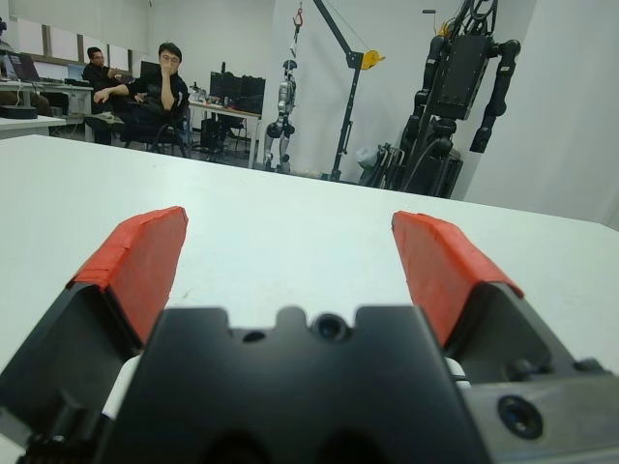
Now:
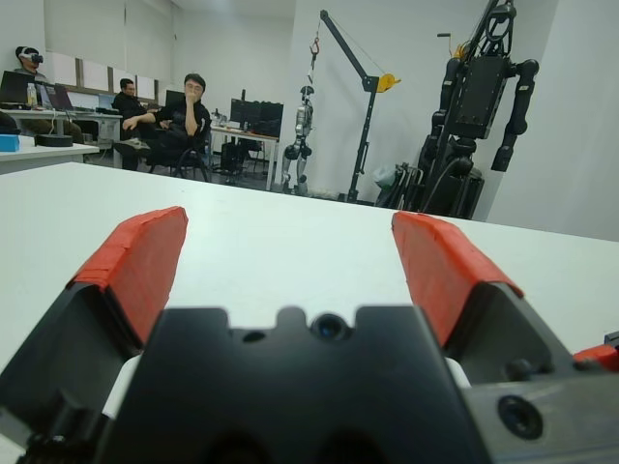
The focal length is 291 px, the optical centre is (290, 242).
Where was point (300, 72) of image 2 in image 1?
[282, 45]
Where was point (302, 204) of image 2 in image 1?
[283, 182]
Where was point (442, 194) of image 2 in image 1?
[422, 175]
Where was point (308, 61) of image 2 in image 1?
[290, 33]
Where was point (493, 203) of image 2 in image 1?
[471, 183]
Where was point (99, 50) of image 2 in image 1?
[67, 17]
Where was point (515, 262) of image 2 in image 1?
[487, 240]
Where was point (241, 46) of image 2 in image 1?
[220, 15]
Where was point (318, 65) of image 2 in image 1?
[301, 38]
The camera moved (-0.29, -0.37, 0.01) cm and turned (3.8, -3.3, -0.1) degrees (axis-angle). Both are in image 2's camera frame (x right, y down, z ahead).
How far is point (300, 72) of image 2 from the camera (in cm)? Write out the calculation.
Match in image 1: (282, 45)
Lens distortion: small
Corrected for the turn = (282, 45) rotated by (-3.8, 3.3, 0.1) degrees = (299, 72)
Parallax in x = 299 − 300 = -1 px, too small to triangulate
Estimated depth ≈ 333.0 cm
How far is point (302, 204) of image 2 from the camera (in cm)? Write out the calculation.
Match in image 1: (283, 182)
Lens distortion: small
Corrected for the turn = (283, 182) rotated by (-3.8, 3.3, 0.1) degrees = (300, 202)
Parallax in x = 300 − 302 = -2 px, too small to triangulate
Estimated depth ≈ 64.8 cm
